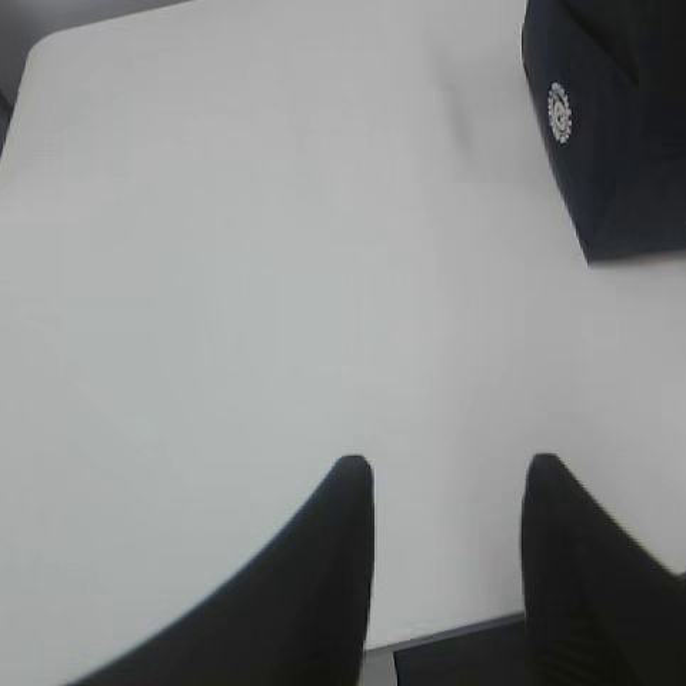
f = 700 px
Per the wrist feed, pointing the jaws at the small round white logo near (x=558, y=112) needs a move up.
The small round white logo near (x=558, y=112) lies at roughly 33 centimeters from the camera.
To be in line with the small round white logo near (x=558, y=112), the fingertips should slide 5 centimeters right.
